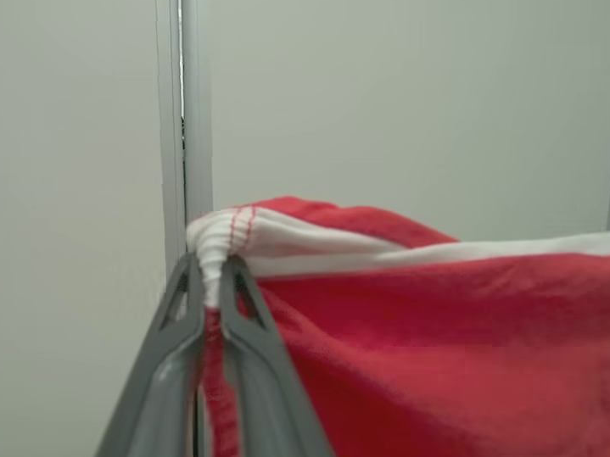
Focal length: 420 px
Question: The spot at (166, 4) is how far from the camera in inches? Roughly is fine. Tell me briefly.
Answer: Maybe 20 inches.

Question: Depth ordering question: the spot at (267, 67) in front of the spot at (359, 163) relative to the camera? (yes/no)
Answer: yes

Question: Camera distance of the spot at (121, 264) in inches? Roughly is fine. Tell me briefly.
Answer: Roughly 21 inches from the viewpoint.

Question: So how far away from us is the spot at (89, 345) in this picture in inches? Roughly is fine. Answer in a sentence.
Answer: I'd say 20 inches.

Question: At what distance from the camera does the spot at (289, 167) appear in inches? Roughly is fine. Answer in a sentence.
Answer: It's roughly 26 inches from the lens.

